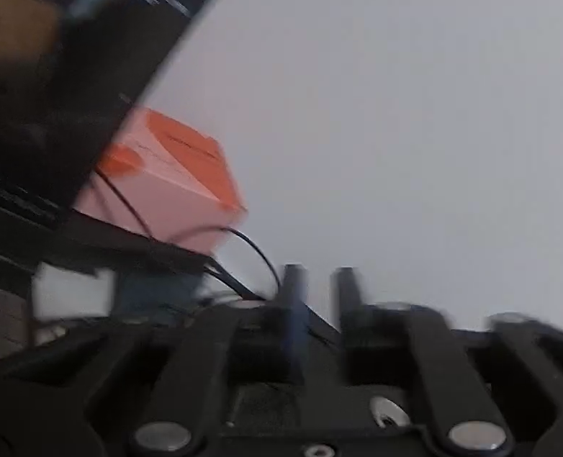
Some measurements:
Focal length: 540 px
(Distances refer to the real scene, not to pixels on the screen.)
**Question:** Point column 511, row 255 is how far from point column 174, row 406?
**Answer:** 53.4 centimeters

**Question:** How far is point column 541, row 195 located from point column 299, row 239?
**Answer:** 26.1 centimeters

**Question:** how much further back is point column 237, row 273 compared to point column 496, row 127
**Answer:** 8.1 centimeters

